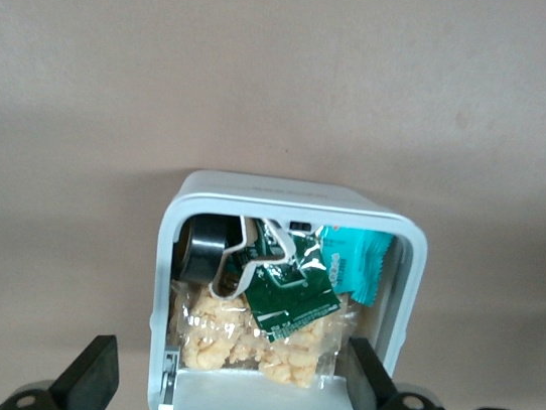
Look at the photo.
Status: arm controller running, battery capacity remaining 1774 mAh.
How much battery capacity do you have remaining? 1774 mAh
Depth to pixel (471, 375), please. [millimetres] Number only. 400
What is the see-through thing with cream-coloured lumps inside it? It's a clear plastic bag, which looks like it holds some kind of snack.
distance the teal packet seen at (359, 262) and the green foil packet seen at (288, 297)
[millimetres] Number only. 48
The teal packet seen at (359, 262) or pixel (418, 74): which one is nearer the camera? teal packet seen at (359, 262)
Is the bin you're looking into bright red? No, it's white.
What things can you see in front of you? I see a pale bin holding a teal packet, a dark green packet, a clear bag of cream-coloured pieces, a dark round object and a white bent clip-like piece.
